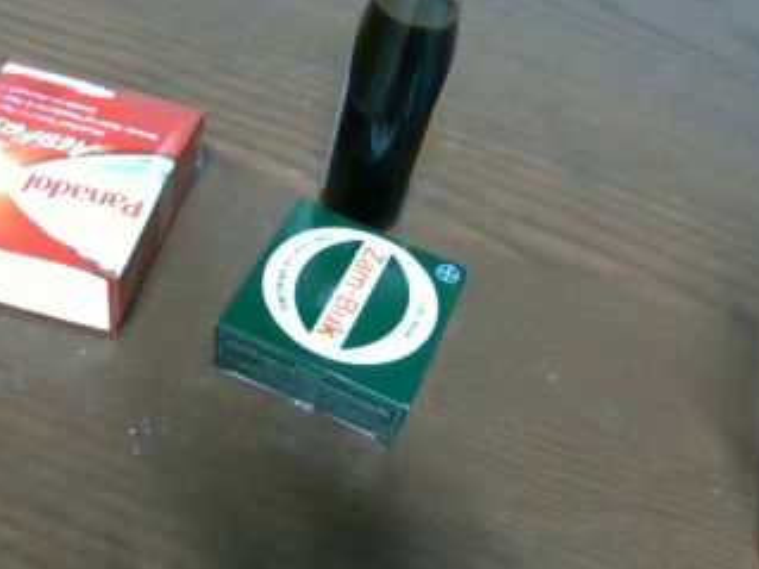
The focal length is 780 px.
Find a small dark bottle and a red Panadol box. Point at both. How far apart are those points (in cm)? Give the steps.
Small dark bottle: at (400, 103), depth ≈ 25.0 cm
Red Panadol box: at (48, 186), depth ≈ 23.9 cm
Difference across the image ≈ 11.4 cm
Depth difference = 25.0 - 23.9 = 1.1 cm
Straight-line distance = sqrt(difference across the image^2 + depth difference^2) = sqrt(11.4^2 + 1.1^2) = 11.5 cm
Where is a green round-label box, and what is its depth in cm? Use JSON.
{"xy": [346, 317], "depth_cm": 23.7}
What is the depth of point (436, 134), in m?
0.340
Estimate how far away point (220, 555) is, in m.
0.212
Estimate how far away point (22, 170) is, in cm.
24.1
